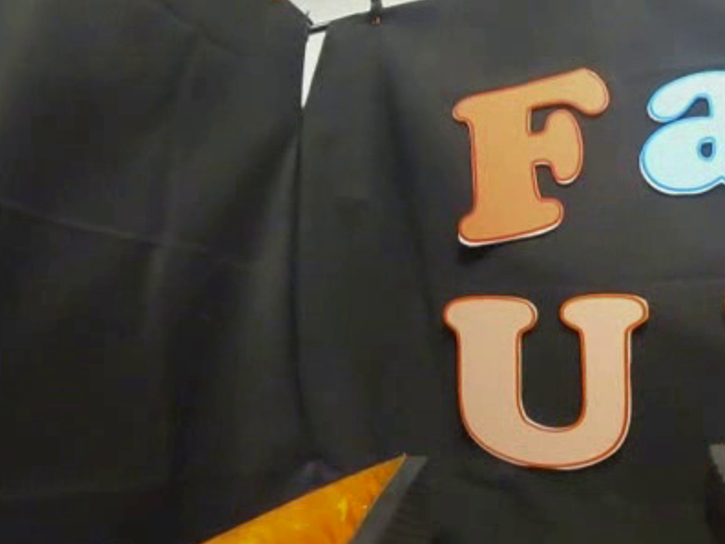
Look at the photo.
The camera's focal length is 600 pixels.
> Looking at this photo, is pixel (x=351, y=449) or pixel (x=618, y=68) farther from where the picture was taken?
pixel (x=351, y=449)
> Say how far pixel (x=331, y=460) is from pixel (x=351, y=449). Roughly is fine.
0.05 metres
> what depth is pixel (x=331, y=460) at
Roughly is fine.
0.98 metres
